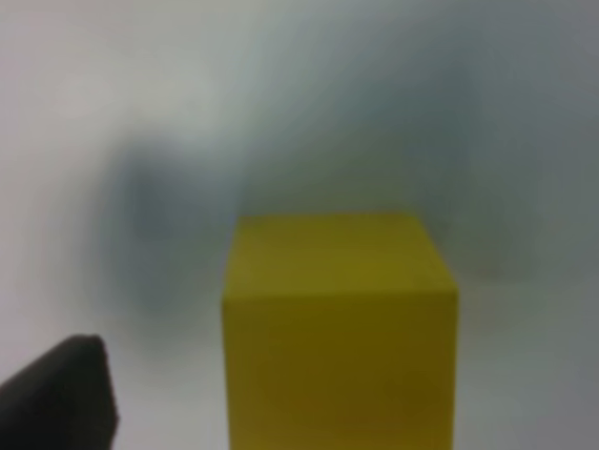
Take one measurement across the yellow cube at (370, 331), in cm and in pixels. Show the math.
Actual size ≈ 3.9 cm
Edges: (223, 331), (456, 331)
Size in the image = 456 - 223 = 233 px
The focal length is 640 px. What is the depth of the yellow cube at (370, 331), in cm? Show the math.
Depth = focal length × actual size / size in the image = 640 × 3.9 / 233 = 10.7 cm
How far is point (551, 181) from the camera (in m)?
0.15
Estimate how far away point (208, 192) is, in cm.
14.4
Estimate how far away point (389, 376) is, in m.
0.11
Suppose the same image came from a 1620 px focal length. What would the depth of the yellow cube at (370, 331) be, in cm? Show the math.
Depth = focal length × actual size / size in the image = 1620 × 3.9 / 233 = 27.1 cm
